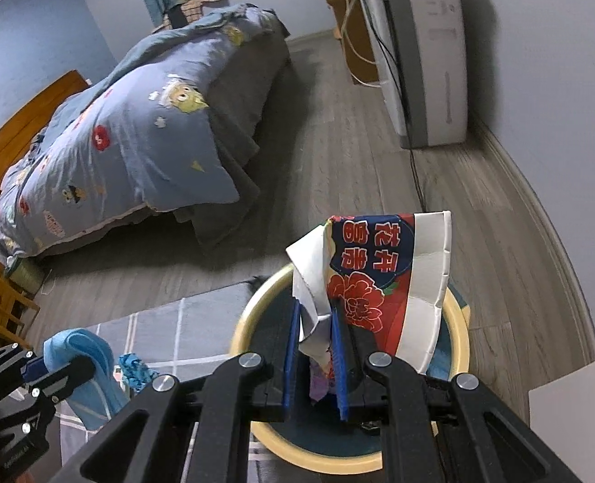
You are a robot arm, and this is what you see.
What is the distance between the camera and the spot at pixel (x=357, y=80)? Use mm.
1228

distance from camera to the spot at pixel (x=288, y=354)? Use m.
0.083

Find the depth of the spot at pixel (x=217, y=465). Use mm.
43

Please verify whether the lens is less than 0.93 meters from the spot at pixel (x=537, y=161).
yes

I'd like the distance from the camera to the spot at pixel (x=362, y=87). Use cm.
121.9

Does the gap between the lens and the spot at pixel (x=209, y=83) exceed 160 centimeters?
no

